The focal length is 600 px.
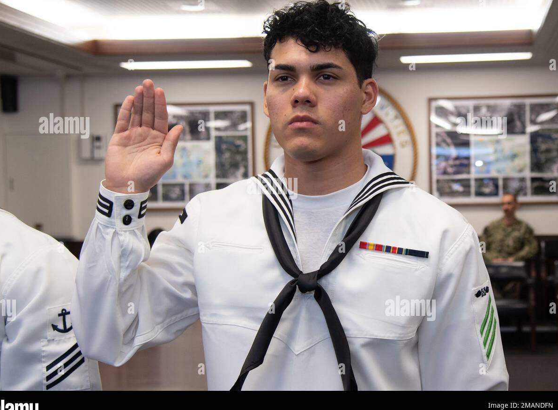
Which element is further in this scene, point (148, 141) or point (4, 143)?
point (4, 143)

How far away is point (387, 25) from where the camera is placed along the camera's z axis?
20.0 feet

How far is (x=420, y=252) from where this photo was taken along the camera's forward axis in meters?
1.32

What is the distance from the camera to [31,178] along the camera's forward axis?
7.61m

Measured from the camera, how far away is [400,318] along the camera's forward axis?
4.21ft

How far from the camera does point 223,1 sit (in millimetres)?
5577

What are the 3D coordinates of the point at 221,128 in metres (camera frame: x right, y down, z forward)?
(-0.70, -0.93, 7.31)

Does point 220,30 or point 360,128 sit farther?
point 220,30

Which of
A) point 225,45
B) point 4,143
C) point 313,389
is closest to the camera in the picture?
point 313,389

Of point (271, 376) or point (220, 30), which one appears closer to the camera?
point (271, 376)

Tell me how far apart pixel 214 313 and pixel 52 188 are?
6.80 metres

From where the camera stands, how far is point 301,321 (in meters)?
1.32

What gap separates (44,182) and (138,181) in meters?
6.91

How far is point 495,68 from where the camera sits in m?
6.92

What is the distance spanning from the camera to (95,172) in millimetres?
7500

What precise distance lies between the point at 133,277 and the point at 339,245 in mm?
454

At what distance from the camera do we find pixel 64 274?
1.37 m

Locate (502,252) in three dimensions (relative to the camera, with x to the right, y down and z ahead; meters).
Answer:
(2.35, 0.50, 6.31)

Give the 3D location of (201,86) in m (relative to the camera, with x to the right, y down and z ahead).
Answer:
(-0.95, -1.45, 7.30)

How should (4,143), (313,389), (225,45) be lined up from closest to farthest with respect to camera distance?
(313,389), (225,45), (4,143)

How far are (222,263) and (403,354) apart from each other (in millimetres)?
451

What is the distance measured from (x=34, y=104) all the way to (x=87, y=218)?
5.22ft

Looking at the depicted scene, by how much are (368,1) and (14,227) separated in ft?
15.6
